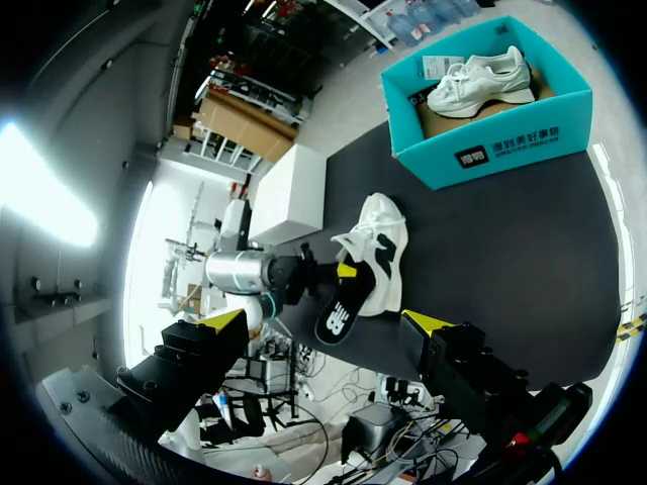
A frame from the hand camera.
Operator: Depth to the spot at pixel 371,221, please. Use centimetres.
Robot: That's 44.8 cm.
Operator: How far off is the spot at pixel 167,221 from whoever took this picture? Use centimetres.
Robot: 372.0 cm or so.
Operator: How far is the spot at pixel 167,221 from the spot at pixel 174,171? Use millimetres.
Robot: roughly 1227 mm
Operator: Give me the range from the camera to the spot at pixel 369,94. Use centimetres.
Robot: About 193.9 cm from the camera.
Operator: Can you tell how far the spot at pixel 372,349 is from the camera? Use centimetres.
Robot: I'd say 45.8 cm.
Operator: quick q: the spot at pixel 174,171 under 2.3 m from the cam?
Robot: no
